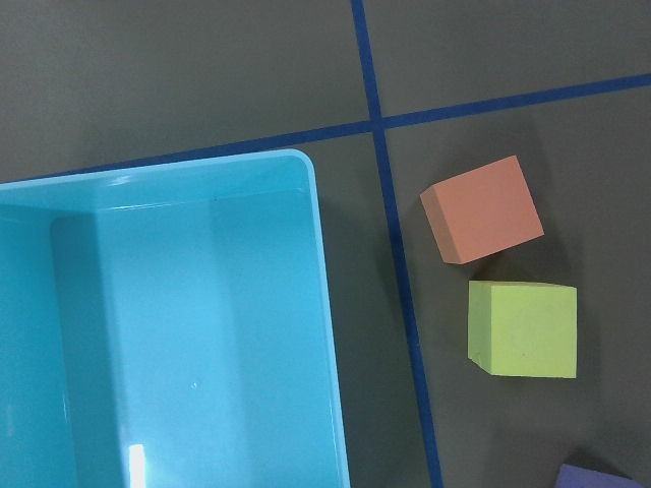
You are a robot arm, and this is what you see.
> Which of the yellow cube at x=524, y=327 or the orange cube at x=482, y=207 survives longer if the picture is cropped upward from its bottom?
The orange cube.
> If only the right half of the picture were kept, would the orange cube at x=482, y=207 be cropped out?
No.
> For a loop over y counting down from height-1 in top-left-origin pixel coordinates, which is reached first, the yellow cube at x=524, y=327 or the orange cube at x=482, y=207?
The yellow cube.
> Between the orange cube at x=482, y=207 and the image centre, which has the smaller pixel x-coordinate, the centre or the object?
The centre.
